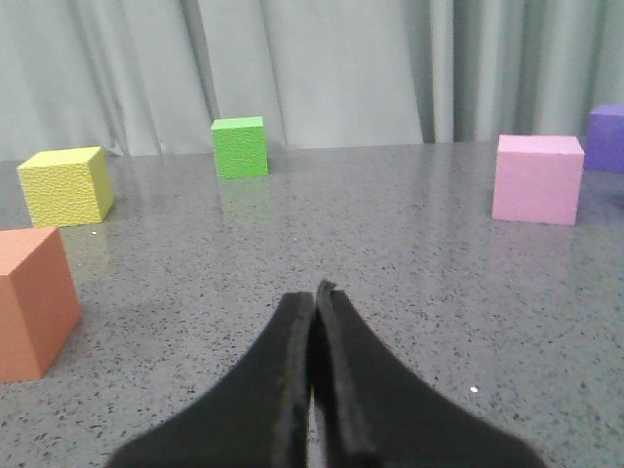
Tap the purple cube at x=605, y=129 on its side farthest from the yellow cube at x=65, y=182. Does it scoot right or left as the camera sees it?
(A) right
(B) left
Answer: B
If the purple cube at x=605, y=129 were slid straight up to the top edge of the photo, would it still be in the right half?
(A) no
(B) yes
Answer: B
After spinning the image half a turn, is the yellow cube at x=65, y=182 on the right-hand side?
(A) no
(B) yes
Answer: B
